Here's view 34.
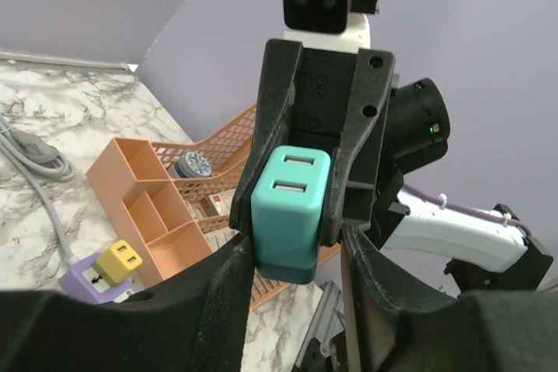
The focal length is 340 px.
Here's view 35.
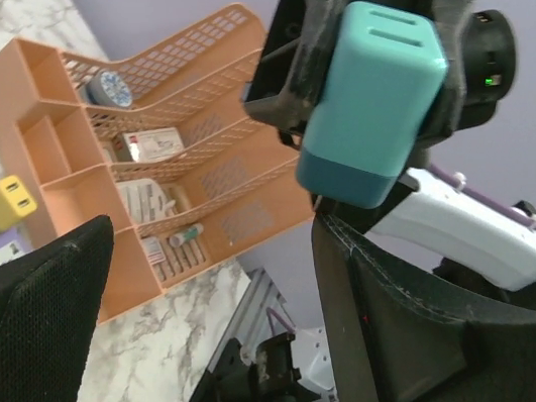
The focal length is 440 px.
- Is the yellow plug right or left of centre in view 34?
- Left
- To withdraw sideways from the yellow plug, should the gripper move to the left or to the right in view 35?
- Right
